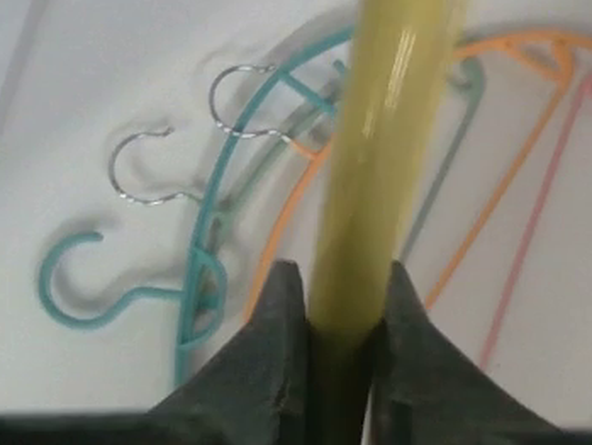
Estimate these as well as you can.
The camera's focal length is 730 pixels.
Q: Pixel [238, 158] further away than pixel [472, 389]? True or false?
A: true
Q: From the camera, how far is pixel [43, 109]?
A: The camera depth at pixel [43, 109] is 0.486 m.
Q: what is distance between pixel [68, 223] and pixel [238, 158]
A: The 3D distance between pixel [68, 223] and pixel [238, 158] comes to 0.115 m.
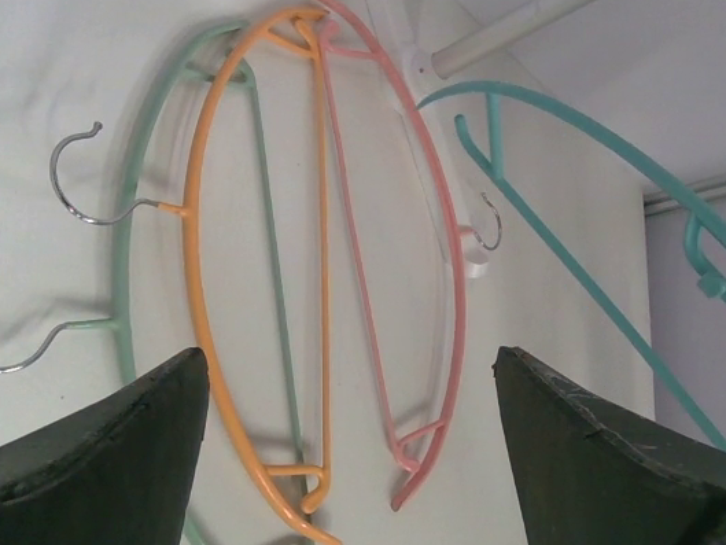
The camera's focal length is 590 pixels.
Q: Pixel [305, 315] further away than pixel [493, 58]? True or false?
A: false
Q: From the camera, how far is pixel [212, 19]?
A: The camera depth at pixel [212, 19] is 0.411 m.
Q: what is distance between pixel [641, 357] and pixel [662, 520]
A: The 3D distance between pixel [641, 357] and pixel [662, 520] comes to 0.846 m.
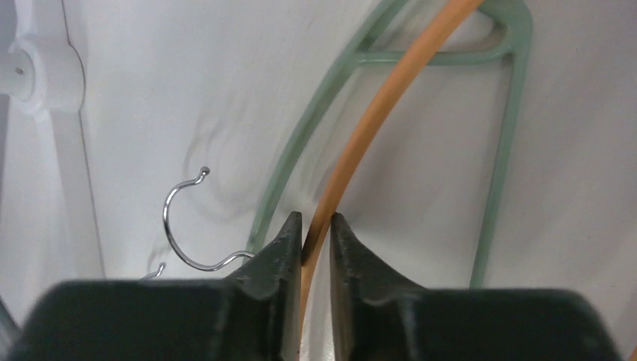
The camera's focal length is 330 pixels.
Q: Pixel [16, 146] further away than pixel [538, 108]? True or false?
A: true
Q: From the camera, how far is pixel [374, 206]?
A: The camera depth at pixel [374, 206] is 0.140 m.
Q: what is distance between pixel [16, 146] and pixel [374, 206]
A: The 3D distance between pixel [16, 146] and pixel [374, 206] comes to 0.376 m.
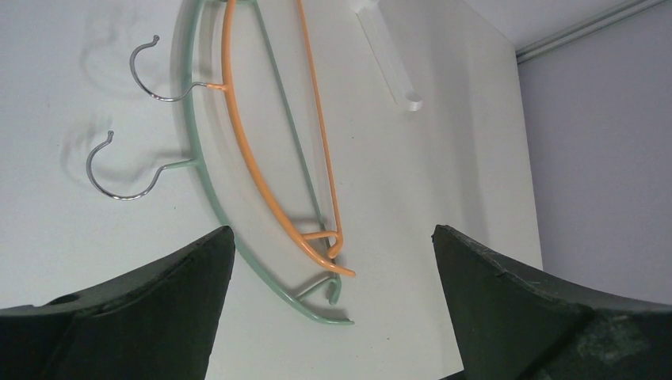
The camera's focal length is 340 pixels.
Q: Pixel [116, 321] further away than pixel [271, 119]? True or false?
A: false
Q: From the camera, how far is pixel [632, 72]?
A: The camera depth at pixel [632, 72] is 0.714 m.
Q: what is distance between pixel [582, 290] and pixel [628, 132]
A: The 3D distance between pixel [582, 290] and pixel [628, 132] comes to 0.853 m.
